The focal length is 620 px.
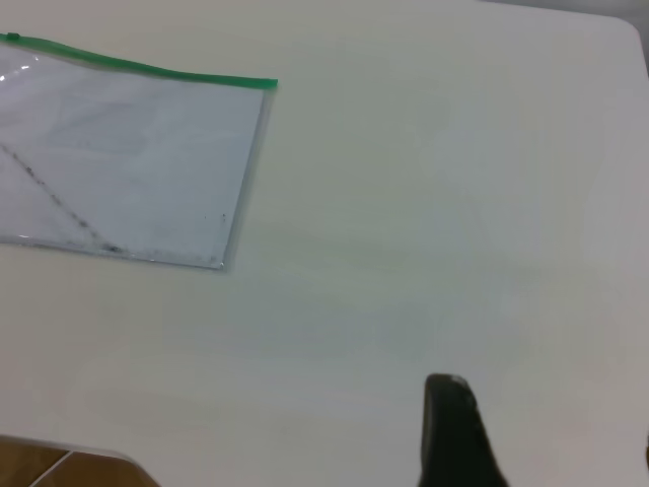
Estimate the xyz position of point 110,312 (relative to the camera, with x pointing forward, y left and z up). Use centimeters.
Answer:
(51.3, 17.3, -5.3)

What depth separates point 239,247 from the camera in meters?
0.551

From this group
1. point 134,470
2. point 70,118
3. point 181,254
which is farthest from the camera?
point 70,118

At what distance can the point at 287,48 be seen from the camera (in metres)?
0.693

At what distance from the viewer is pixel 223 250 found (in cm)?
54.8

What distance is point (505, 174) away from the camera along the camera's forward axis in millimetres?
602

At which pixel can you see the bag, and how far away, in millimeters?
(122, 163), 598 millimeters

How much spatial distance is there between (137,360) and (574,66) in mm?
550

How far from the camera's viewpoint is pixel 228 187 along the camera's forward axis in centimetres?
58.6

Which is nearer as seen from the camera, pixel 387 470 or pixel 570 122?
pixel 387 470

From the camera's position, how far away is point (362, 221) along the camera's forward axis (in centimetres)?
56.9

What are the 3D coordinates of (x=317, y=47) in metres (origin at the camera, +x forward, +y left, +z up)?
(0.695, 0.001, 0.226)

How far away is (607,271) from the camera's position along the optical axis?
1.792 ft

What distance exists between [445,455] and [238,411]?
0.397 meters

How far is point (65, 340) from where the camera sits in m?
0.500

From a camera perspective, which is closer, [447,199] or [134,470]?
[134,470]

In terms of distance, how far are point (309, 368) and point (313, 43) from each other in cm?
38.7

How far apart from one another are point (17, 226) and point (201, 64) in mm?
258
